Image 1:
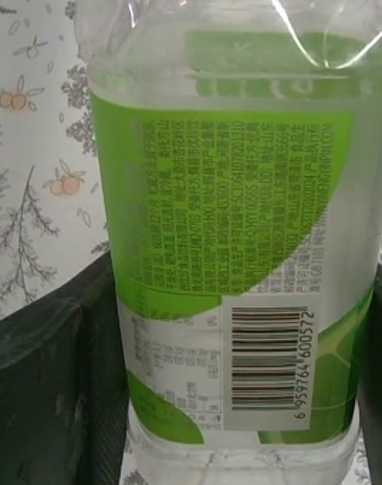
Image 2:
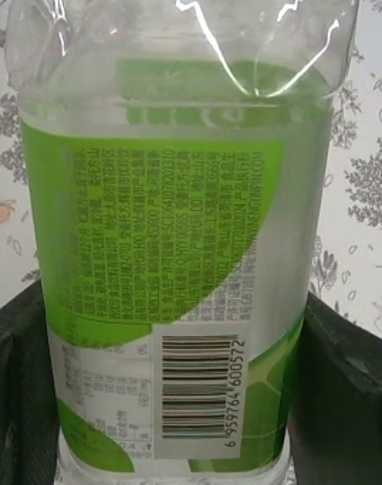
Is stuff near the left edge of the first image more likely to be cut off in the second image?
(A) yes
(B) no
A
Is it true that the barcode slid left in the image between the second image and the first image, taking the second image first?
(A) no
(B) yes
A
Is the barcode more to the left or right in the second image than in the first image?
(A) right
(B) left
B
